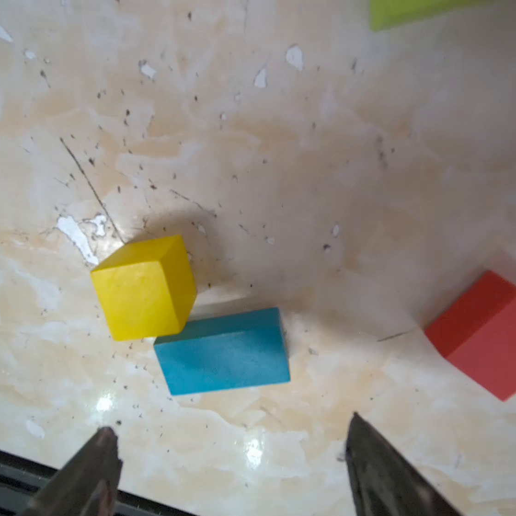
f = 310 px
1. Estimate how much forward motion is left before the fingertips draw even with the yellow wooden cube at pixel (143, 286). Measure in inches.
0.9
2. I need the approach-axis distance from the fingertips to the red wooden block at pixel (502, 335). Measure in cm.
1.8
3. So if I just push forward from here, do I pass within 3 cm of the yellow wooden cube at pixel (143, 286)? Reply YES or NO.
NO.
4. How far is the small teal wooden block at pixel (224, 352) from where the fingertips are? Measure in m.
0.030
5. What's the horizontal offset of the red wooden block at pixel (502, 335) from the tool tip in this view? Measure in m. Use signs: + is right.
0.085
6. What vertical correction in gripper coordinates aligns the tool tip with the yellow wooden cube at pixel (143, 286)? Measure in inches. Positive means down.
-1.5
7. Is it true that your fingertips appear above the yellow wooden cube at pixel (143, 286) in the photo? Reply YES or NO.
NO.
